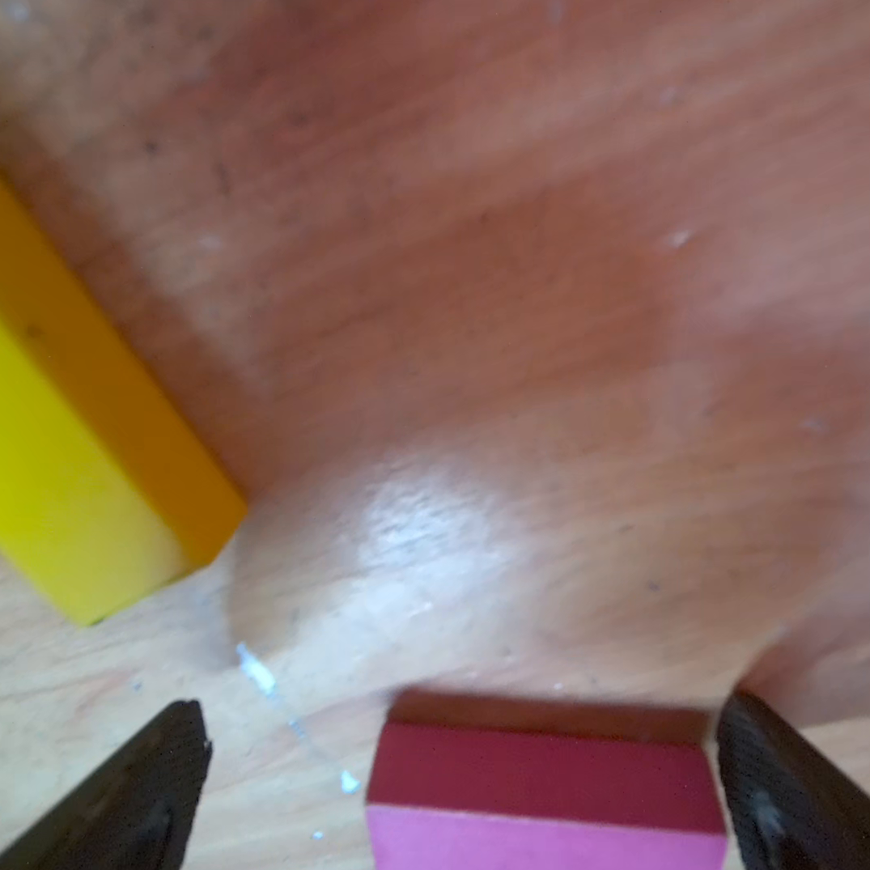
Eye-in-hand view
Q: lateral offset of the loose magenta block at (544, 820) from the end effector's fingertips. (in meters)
0.013 meters right
